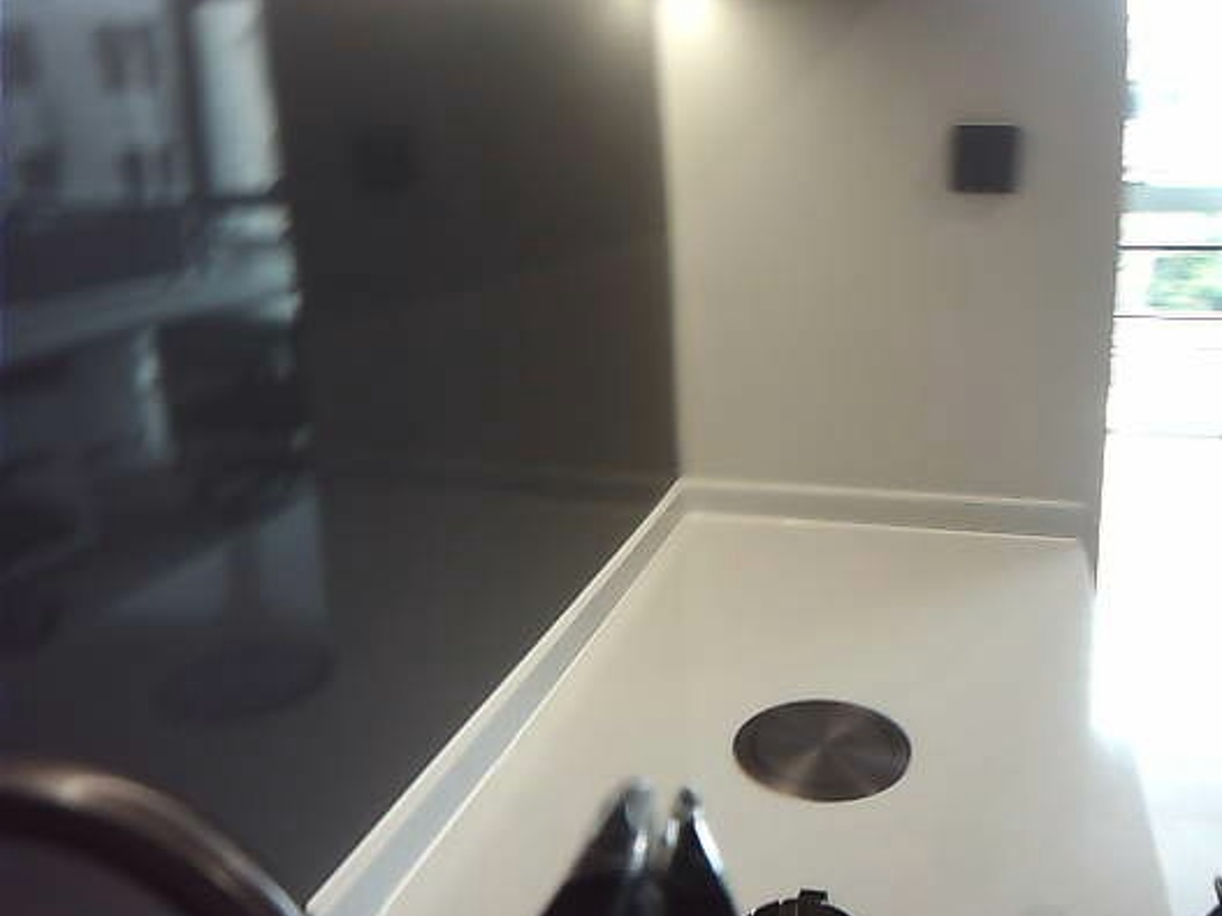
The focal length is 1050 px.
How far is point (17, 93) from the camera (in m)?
0.500
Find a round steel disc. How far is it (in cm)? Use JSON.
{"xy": [812, 750], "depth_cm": 100.4}
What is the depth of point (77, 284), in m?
0.542
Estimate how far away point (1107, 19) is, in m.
1.321
